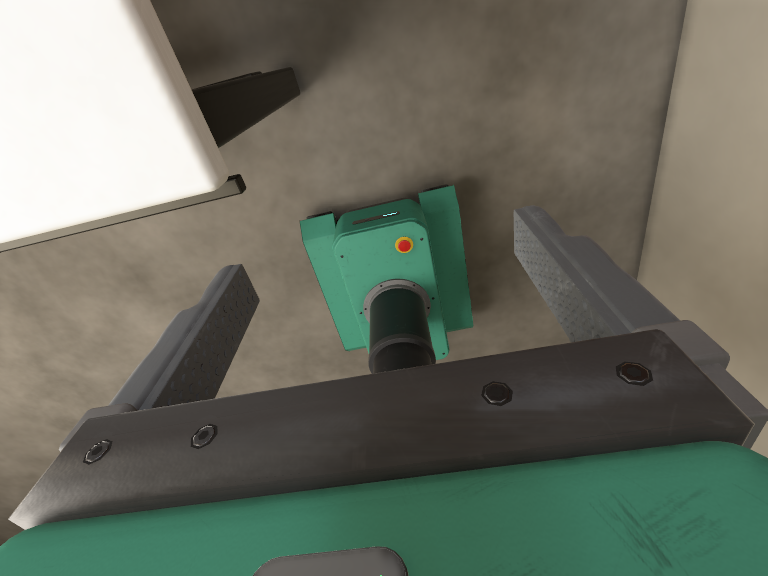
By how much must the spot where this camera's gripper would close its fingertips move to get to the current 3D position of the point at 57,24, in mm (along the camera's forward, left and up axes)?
(149, 266, 204)

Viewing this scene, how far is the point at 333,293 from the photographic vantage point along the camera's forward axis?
117.6 centimetres

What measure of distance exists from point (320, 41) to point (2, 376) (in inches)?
72.16

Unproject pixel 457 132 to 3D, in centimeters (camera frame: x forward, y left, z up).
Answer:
(104.1, -20.9, 44.2)

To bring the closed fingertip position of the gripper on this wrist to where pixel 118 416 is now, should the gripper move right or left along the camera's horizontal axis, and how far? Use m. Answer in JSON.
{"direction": "left", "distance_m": 0.050}

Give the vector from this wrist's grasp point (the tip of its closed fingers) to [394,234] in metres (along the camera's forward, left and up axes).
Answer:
(0.798, -0.030, 0.126)

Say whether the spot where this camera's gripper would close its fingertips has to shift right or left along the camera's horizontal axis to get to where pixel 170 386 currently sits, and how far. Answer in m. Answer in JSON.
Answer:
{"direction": "left", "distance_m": 0.056}

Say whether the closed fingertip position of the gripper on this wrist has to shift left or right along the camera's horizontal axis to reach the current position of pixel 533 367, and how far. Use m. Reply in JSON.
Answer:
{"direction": "right", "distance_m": 0.028}

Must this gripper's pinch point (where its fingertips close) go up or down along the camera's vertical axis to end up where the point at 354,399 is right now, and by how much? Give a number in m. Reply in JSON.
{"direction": "down", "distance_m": 0.032}

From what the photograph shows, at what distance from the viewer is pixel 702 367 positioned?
0.069 m

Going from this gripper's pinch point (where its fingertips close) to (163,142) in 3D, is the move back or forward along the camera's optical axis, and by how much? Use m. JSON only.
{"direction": "forward", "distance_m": 0.201}

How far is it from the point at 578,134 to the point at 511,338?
2.535 feet

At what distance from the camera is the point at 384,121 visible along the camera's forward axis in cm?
102.0

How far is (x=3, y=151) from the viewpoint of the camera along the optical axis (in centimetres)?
35.4

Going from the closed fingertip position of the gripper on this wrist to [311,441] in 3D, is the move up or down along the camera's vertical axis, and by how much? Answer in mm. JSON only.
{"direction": "down", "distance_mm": 37}

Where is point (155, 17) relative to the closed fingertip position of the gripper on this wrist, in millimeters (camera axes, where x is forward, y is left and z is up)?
(176, 202, 230)

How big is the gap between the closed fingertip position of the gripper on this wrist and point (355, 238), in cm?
81.3

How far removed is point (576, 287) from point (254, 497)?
8.7cm

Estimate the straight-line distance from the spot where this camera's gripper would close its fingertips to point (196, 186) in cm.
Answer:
30.9

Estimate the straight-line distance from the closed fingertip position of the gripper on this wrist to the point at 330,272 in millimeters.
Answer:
995
